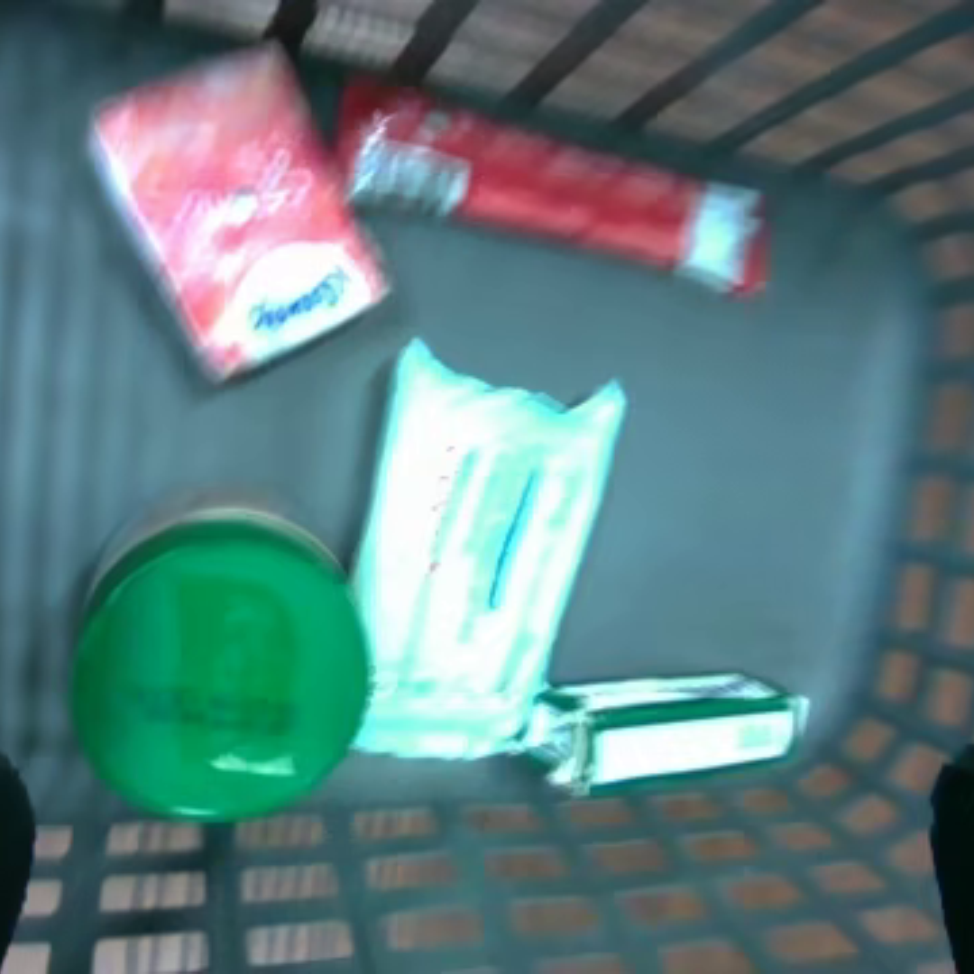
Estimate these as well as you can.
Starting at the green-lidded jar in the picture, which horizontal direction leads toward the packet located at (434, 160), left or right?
right
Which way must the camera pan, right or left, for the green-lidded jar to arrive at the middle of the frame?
left
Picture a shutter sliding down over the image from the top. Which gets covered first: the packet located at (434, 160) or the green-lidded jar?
the packet
